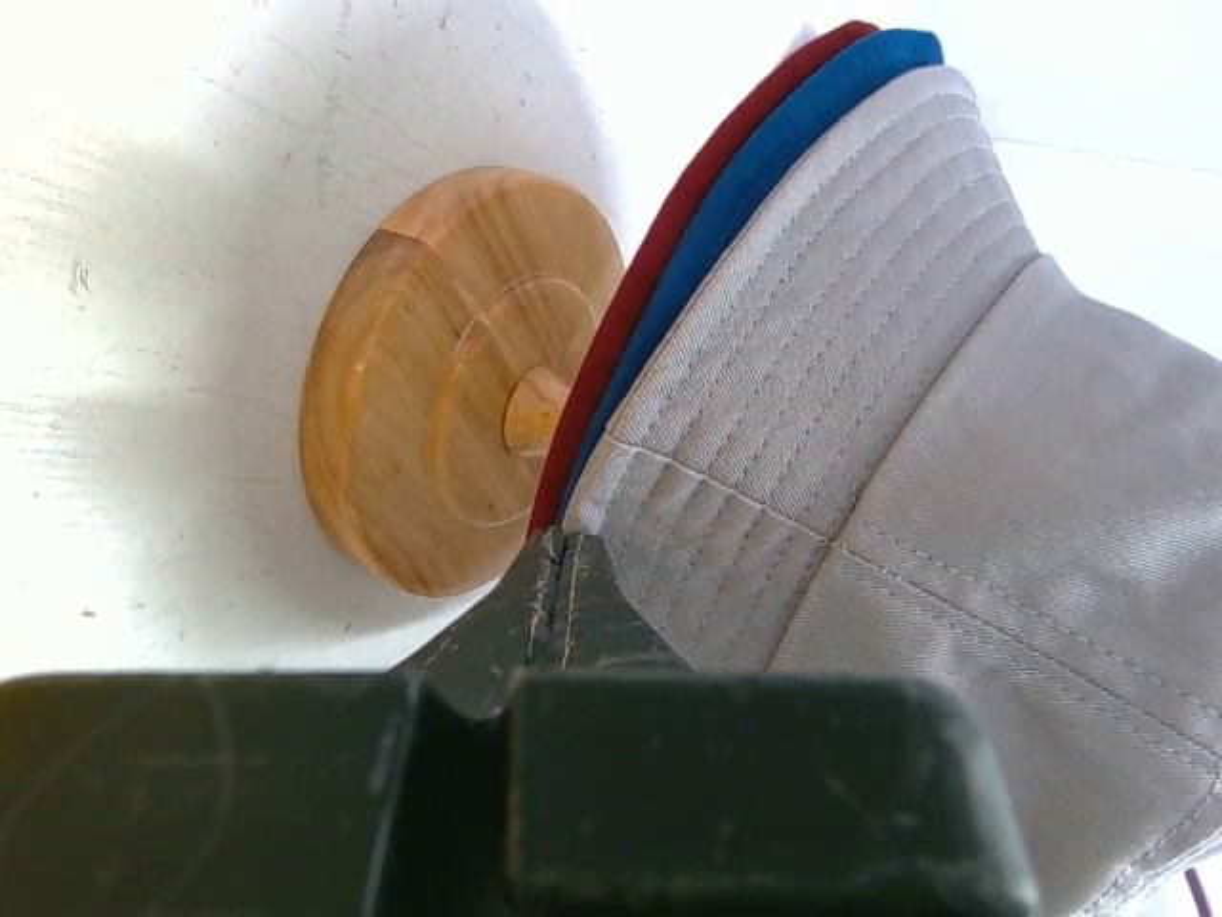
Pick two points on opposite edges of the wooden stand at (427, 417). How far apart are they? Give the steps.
Physical span: about 13.6 cm
Opposite edges: (371, 570), (519, 171)
Span in pixels = sqrt((519 - 371)^2 + (570 - 171)^2) = 426 px
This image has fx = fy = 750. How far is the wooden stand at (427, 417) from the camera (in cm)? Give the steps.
Distance from the camera = focal length * physical span / span in pixels = 750 * 13.6 / 426 = 23.9 cm
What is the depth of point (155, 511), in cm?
18.7
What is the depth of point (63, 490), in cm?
16.7
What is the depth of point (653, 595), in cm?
14.2
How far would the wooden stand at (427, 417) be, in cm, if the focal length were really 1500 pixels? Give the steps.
Distance from the camera = focal length * physical span / span in pixels = 1500 * 13.6 / 426 = 47.9 cm
